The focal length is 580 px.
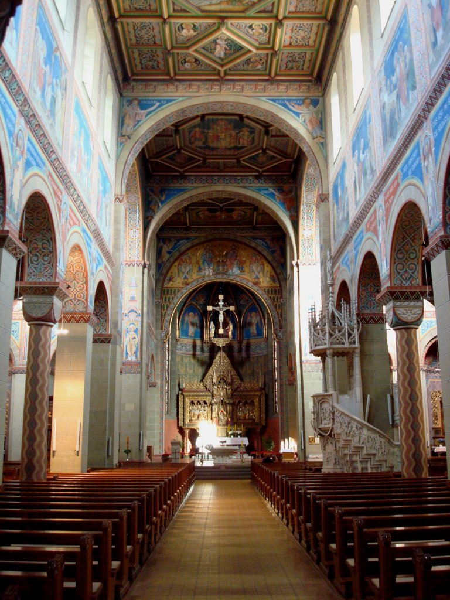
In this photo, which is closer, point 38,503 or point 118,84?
point 38,503

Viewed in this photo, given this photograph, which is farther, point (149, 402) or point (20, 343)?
point (149, 402)

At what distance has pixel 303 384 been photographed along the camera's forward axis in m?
24.4

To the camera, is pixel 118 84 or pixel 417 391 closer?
pixel 417 391

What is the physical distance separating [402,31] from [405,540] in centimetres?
1006

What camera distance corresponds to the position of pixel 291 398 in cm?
2991

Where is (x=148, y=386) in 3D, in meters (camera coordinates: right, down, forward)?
(-3.91, 4.42, 29.88)

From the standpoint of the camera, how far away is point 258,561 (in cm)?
730

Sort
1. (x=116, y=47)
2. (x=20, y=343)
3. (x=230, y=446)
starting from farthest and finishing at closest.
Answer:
(x=230, y=446) → (x=20, y=343) → (x=116, y=47)

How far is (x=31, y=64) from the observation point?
1023 cm

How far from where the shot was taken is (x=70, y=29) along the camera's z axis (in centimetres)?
1316

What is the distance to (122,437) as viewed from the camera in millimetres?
23281

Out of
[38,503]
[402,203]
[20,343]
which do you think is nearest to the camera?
[38,503]

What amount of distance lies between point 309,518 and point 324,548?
4.80 ft

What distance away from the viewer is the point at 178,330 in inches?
1439

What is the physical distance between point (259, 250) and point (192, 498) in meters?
18.1

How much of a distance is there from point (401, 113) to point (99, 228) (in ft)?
28.8

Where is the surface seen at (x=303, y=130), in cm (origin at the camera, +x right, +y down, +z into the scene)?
(269, -578, 1991)

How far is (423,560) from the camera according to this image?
3.59 meters

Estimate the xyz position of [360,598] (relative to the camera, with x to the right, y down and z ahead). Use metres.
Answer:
(1.13, 2.51, 4.91)

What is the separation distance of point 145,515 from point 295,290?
19.5m

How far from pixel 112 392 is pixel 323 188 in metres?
9.49

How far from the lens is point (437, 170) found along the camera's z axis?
9586 mm
